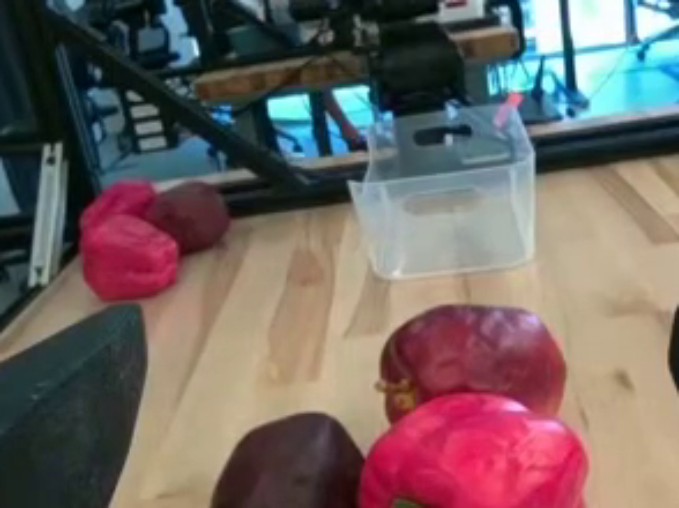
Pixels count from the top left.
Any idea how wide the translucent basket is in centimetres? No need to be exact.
13 cm.
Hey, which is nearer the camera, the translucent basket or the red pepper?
The red pepper.
